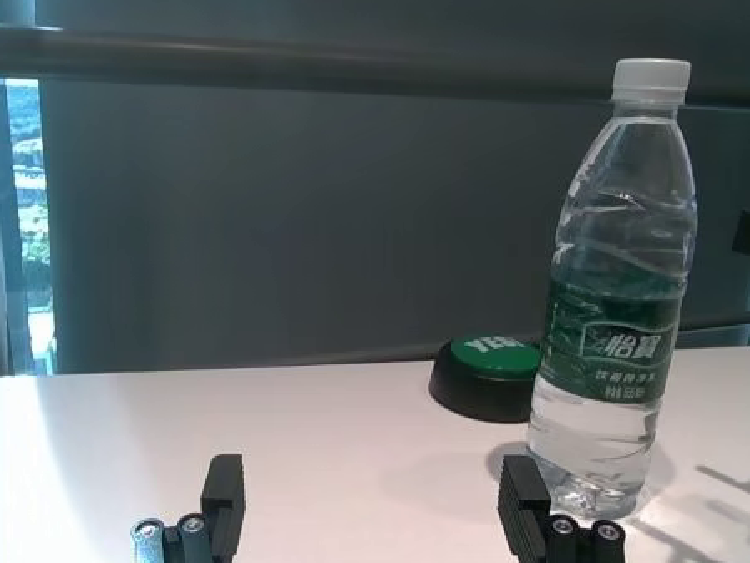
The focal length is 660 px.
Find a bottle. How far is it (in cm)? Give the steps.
Location: (628, 218)
Endpoints: (585, 516), (650, 58)
Size in the image = √((650 − 585)² + (516 − 58)²) = 463 px
Physical size ≈ 21.8 cm
Depth = focal length × physical size / size in the image = 660 × 21.8 / 463 = 31.1 cm
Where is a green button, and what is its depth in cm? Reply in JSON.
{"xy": [505, 356], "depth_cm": 44.7}
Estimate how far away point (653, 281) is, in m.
0.29
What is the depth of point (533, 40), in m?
0.99
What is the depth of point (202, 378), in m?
0.47
